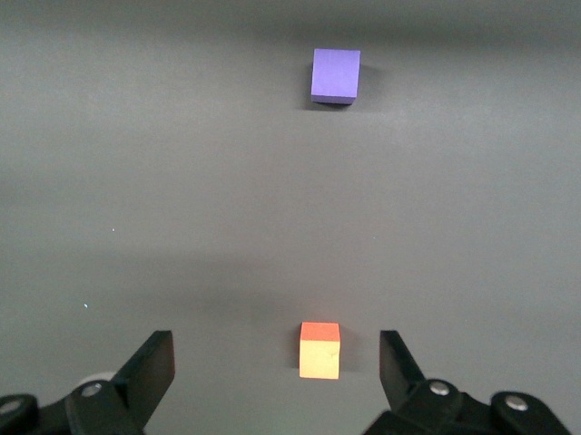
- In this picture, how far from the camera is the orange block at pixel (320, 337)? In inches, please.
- 21.4 inches.
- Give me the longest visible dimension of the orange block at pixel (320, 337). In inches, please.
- 3.3 inches.
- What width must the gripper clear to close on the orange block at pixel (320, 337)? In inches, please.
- 2.3 inches.
